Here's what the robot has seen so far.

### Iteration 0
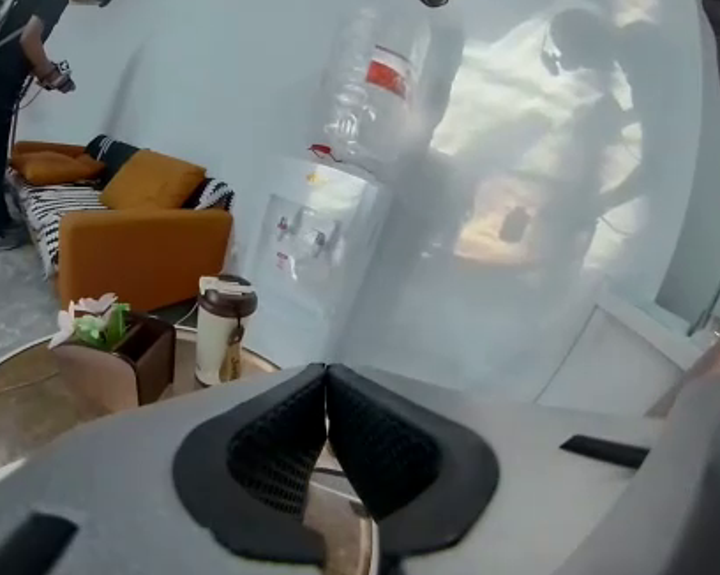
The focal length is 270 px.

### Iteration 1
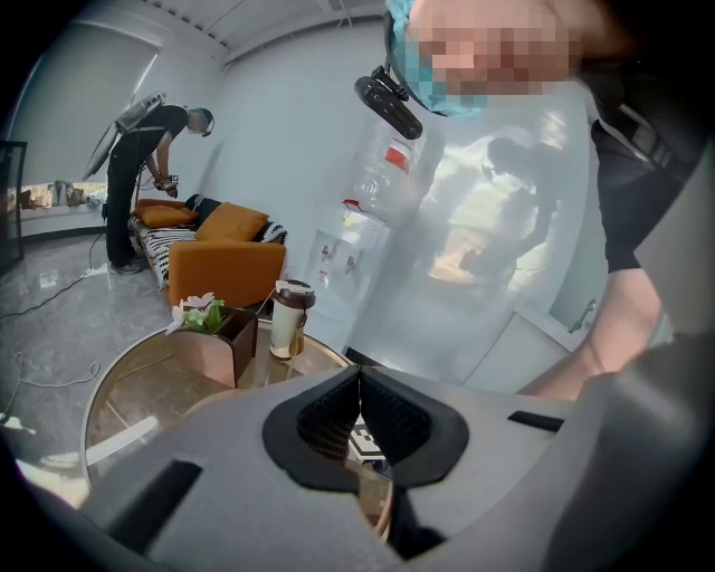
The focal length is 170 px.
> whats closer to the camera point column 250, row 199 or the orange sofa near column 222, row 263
The orange sofa near column 222, row 263.
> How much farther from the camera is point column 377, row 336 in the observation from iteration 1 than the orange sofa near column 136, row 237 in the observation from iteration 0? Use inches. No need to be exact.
13 in.
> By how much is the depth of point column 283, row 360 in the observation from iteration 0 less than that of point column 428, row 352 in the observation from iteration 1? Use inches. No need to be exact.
5 in.
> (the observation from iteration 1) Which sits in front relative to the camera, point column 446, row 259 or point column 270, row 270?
Point column 446, row 259.
